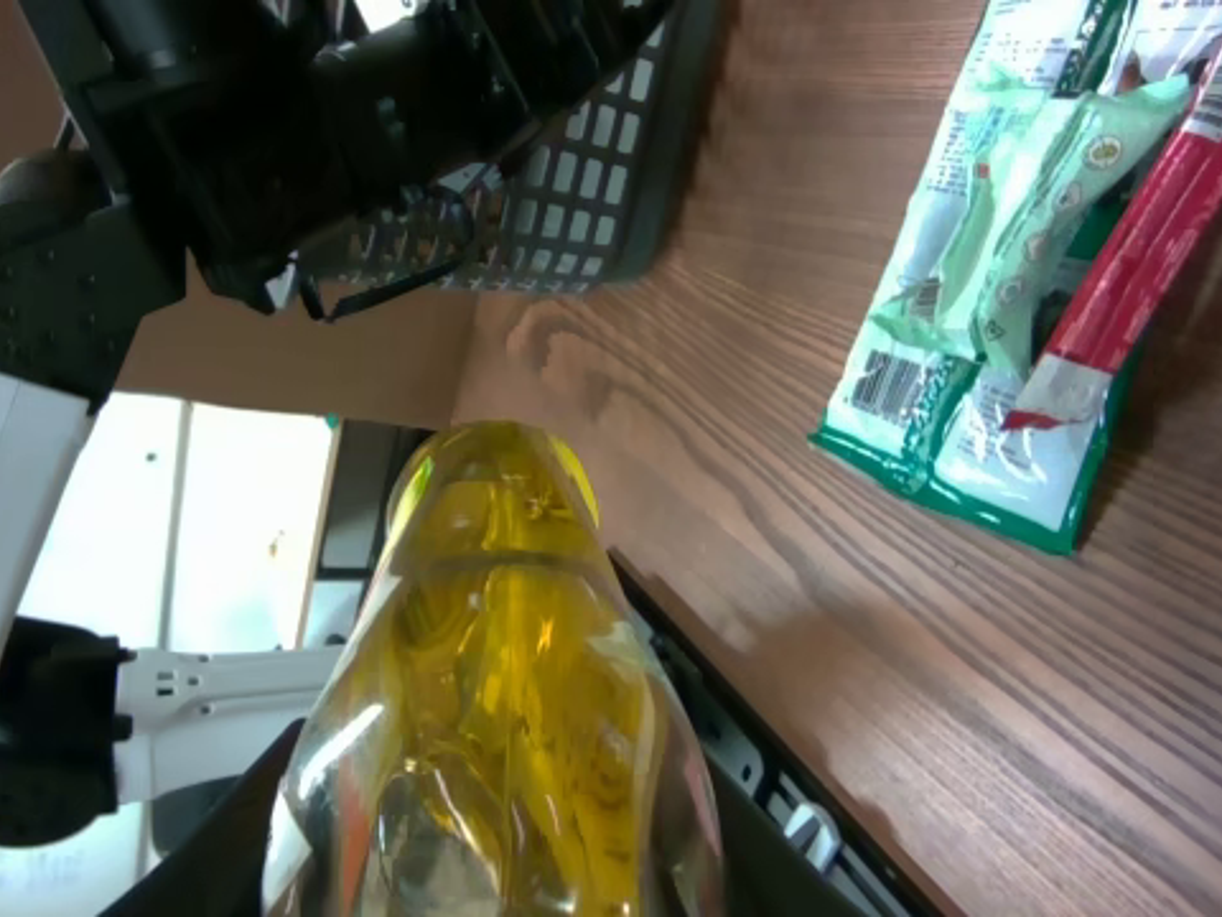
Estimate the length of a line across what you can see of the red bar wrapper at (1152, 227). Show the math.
Real size ~ 2.6 cm
Opposite edges: (1126, 212), (1190, 249)
Size in the image = sqrt((1190 - 1126)**2 + (249 - 212)**2) = 74 px
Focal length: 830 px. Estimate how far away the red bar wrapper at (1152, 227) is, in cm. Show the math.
Depth = focal length * real size / size in the image = 830 * 2.6 / 74 = 29.2 cm
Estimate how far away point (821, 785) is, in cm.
45.5
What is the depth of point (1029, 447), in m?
0.344
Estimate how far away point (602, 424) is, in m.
0.699
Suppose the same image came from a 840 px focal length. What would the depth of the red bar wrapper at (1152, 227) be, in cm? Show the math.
Depth = focal length * real size / size in the image = 840 * 2.6 / 74 = 29.5 cm
